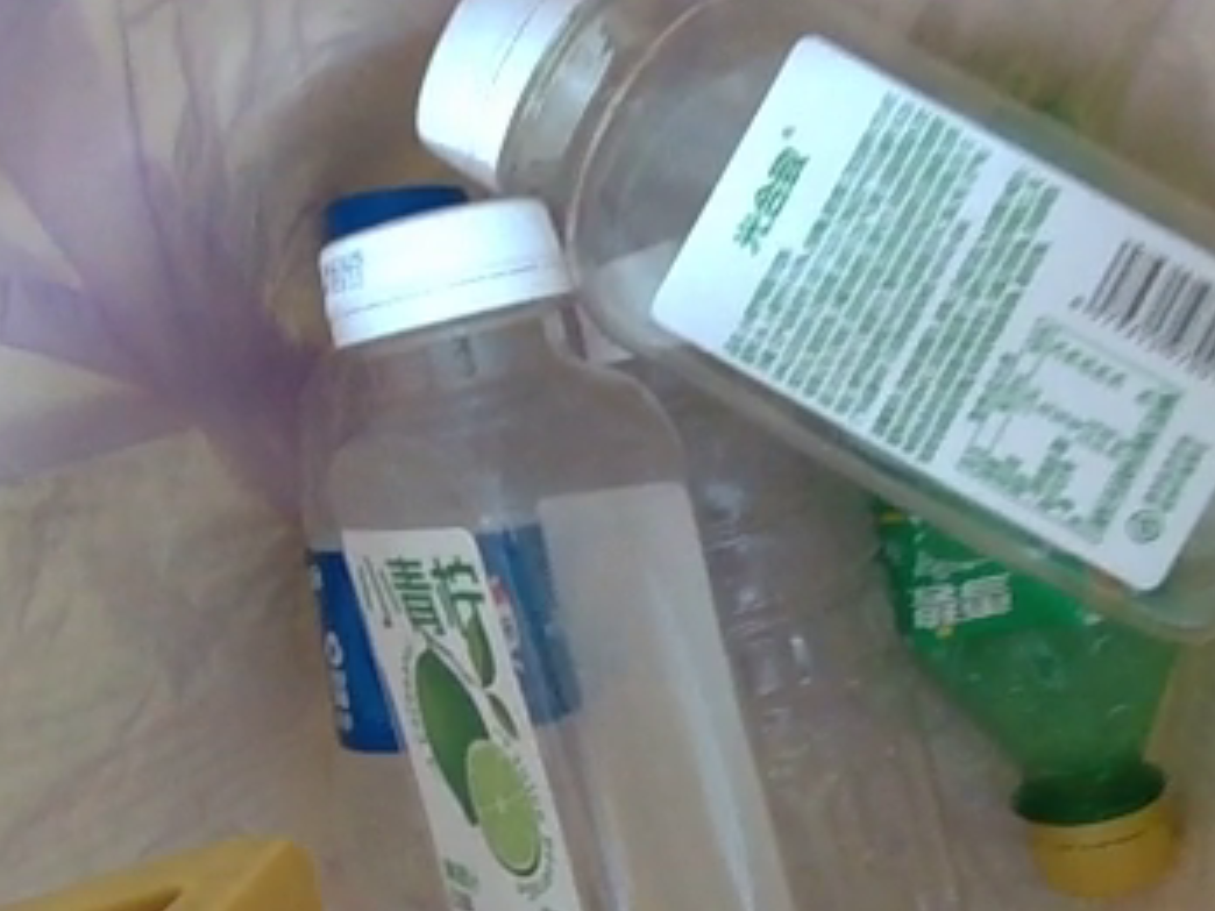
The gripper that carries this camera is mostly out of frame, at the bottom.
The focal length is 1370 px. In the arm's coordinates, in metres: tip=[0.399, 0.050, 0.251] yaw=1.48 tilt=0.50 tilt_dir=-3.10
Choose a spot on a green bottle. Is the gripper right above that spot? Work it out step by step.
Green bottle: pixel (1059, 682)
Spot straight below the gripper: (828, 600)
Gap right in the picture ~ 0.047 m
Gap up in the picture ~ -0.017 m
Picture right, in the arm's axes = (cos(yaw), sin(yaw)) = (cos(1.48), sin(1.48)) = (0.091, 0.996)
Picture up, in the arm's axes = (-sin(yaw), cos(yaw)) = (-0.996, 0.091)
Move = gap right * picture right + gap up * picture up = 0.047 * (0.091, 0.996) + (-0.017) * (-0.996, 0.091) = (0.021, 0.045) m
Target = tip + move = (0.399, 0.050) + (0.021, 0.045) = (0.420, 0.095) m
Distance to move = sqrt(0.021**2 + 0.045**2) = 0.050 m
Lined up (within 0.02 m)? 0.050 >= 0.02, so no
